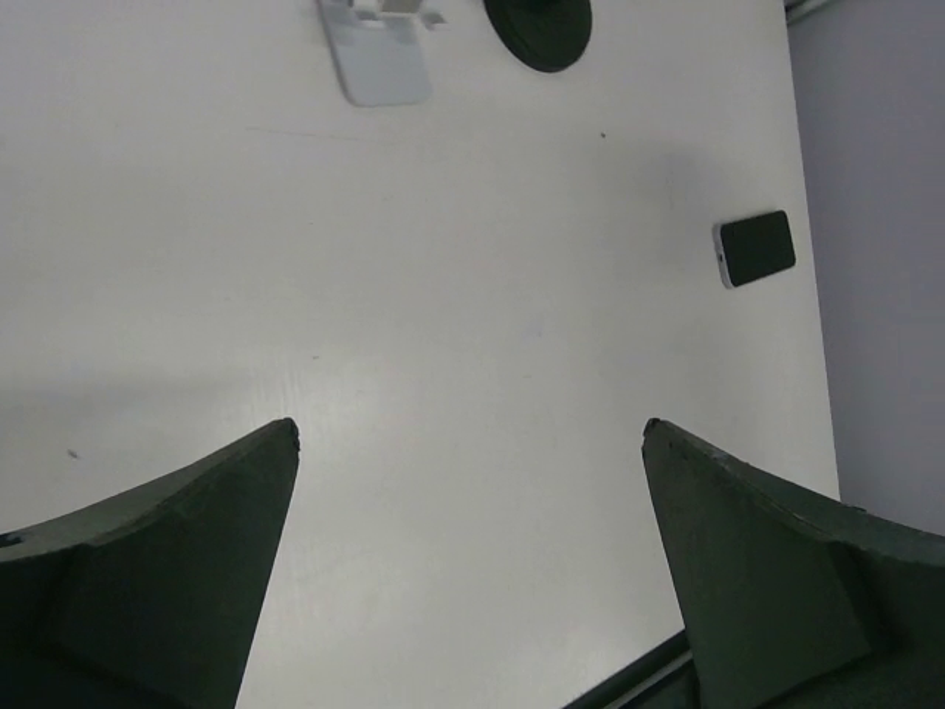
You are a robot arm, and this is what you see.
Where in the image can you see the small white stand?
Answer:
(381, 52)
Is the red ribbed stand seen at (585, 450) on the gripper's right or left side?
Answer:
This image doesn't seem to have a red ribbed stand in it.
